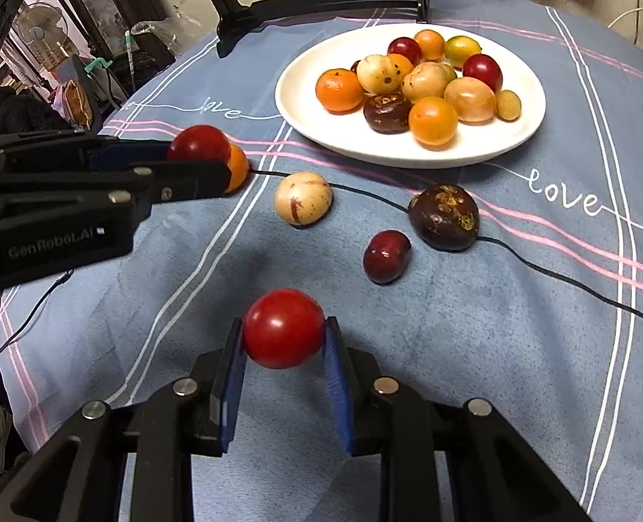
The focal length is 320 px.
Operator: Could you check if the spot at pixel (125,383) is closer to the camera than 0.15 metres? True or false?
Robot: false
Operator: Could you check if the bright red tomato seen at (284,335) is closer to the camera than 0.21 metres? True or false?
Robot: true
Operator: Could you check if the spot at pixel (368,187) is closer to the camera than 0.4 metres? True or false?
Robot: true
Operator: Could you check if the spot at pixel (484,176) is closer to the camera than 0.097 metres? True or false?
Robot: false
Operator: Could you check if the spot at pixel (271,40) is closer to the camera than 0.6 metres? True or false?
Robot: true
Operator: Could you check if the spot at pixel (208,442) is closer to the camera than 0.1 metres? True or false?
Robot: true
